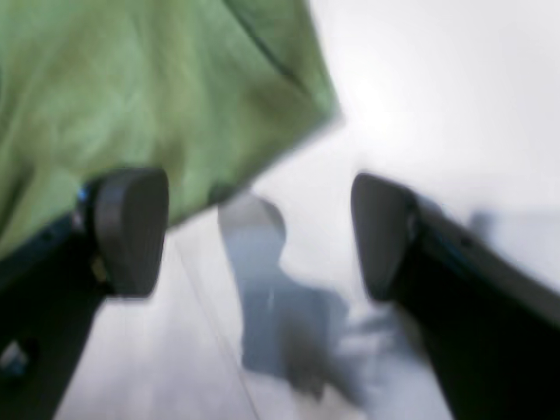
depth at the spot at pixel column 140, row 359 (cm): 20.2
the blurred green cloth at column 86, row 98 distance from lens (cm): 18.4
the spot at pixel column 483, row 67 depth (cm): 10.9
the spot at pixel column 212, row 124 depth (cm): 15.3
the spot at pixel column 160, row 128 z-depth (cm): 16.5
